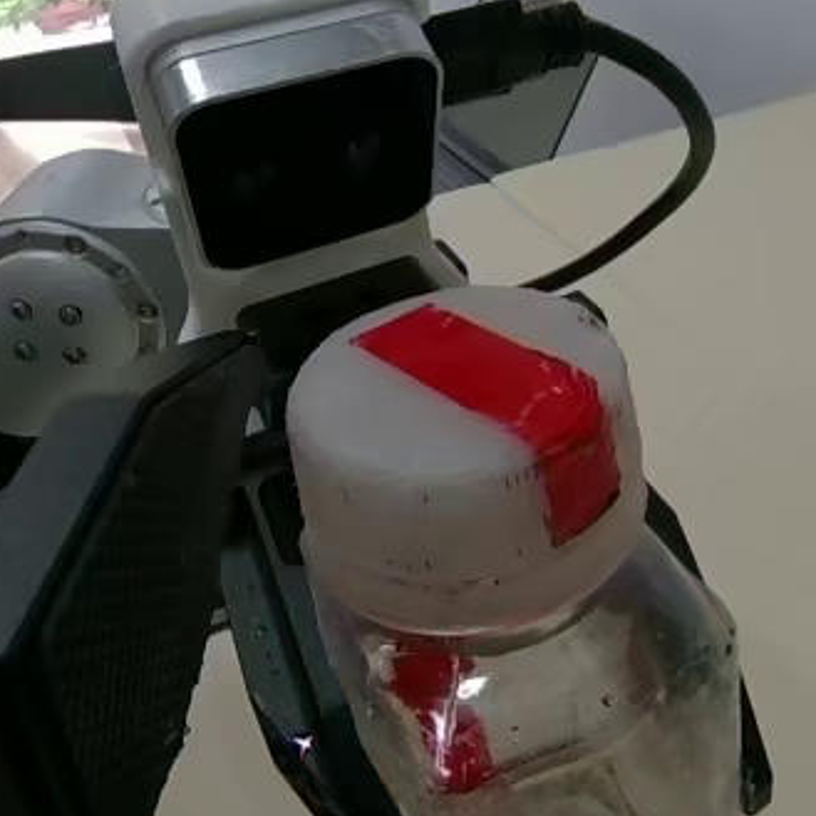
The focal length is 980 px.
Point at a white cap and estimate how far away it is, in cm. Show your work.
Position in the image: (462, 422)
Edges: (297, 481), (639, 436)
Apparent size = √((639 - 297)² + (481 - 436)²) = 345 px
Physical size ≈ 3.5 cm
Depth = focal length × physical size / apparent size = 980 × 3.5 / 345 = 9.9 cm
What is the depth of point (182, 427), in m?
0.081
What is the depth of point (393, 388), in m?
0.101
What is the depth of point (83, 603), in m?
0.063
